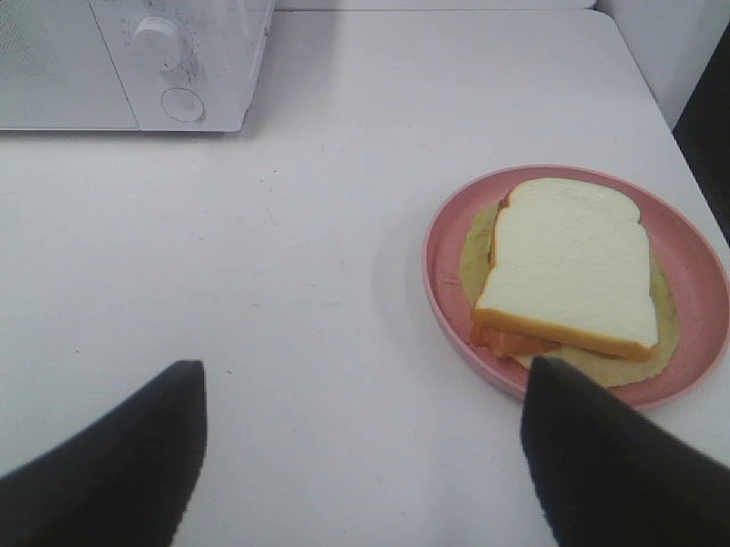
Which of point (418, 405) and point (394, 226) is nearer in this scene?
point (418, 405)

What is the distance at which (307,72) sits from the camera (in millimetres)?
604

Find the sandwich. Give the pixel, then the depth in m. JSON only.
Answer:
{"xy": [570, 268], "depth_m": 0.373}

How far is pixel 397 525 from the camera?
321 millimetres

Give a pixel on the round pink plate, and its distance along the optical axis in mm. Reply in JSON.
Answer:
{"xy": [445, 244], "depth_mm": 432}

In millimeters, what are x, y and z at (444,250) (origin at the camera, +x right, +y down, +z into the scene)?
(59, -2, 430)

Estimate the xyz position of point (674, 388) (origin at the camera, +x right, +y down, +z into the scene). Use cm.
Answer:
(18.9, 8.2, 35.2)

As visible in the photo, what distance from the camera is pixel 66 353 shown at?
0.393 metres

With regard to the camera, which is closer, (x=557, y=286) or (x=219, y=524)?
(x=219, y=524)

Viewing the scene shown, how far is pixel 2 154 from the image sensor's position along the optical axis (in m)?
0.525

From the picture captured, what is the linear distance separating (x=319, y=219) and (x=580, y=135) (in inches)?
10.25

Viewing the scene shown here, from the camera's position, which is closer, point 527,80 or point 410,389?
point 410,389

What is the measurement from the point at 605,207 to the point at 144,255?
346mm

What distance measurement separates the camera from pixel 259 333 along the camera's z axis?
40.1 cm

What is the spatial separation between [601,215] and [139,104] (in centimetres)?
38.4

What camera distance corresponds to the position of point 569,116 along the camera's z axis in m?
0.554

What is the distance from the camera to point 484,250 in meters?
0.410

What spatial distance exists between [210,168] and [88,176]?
0.106 m

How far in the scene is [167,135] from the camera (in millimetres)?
541
